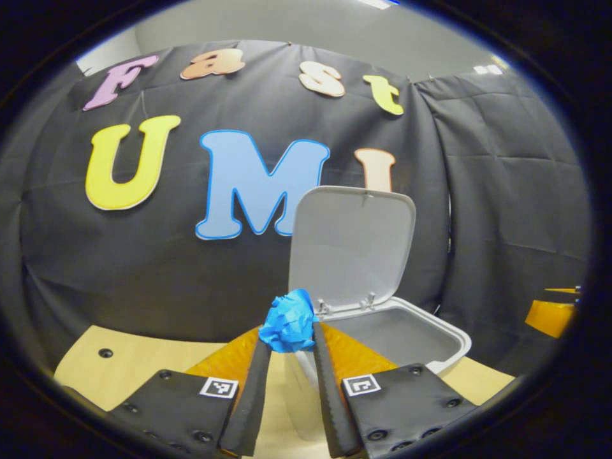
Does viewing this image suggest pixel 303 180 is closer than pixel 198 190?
No

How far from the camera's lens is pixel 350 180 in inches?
26.30

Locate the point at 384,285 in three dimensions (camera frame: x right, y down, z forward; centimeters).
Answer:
(14.1, 11.0, 33.0)

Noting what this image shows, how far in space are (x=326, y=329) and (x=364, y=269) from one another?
0.663 ft

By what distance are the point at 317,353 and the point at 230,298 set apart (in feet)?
1.664

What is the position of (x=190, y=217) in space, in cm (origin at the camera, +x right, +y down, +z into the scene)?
(-30.2, -3.8, 47.7)

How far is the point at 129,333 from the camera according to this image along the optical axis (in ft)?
1.294

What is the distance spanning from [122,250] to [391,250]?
0.659 m

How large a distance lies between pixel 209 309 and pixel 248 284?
0.498 feet

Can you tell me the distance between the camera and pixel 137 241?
415mm

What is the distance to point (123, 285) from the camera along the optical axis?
39.3 cm

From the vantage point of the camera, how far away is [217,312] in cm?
51.1

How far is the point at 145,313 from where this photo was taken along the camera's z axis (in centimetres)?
42.1

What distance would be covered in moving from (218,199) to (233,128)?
253mm

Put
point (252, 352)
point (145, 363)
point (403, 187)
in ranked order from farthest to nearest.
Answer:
point (403, 187) → point (145, 363) → point (252, 352)

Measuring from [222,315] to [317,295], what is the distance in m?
0.389

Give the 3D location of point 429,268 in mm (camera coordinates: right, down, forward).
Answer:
(531, 183, 743)

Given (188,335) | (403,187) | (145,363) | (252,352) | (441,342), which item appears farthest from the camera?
(403,187)

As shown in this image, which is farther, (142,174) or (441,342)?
(142,174)

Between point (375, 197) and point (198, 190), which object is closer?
point (375, 197)

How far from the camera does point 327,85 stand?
628mm

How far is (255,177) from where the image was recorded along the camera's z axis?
538mm

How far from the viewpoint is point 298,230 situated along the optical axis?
0.877 feet
